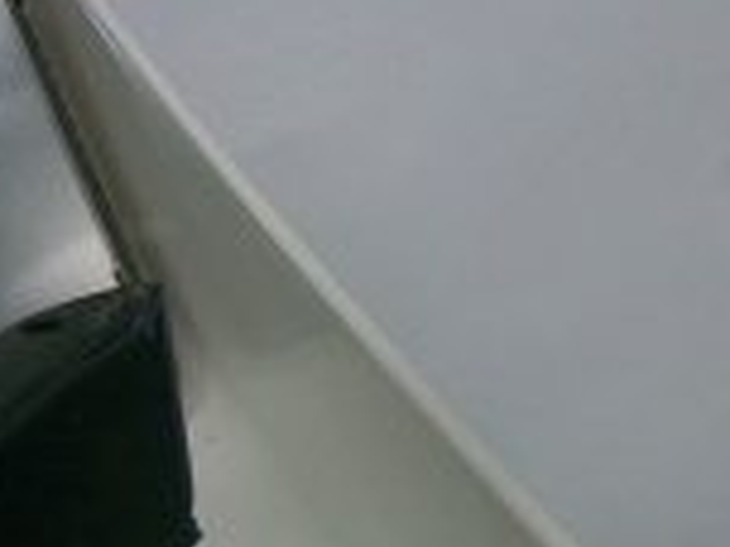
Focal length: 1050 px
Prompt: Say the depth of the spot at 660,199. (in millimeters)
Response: roughly 299 millimeters

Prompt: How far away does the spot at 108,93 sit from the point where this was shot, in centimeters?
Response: roughly 22.2 centimeters

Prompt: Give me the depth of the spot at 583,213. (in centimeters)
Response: roughly 29.8 centimeters

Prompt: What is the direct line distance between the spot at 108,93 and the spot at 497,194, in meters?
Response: roughly 0.124 meters

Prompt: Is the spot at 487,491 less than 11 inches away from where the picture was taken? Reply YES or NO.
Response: YES

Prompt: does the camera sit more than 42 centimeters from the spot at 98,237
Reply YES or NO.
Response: NO

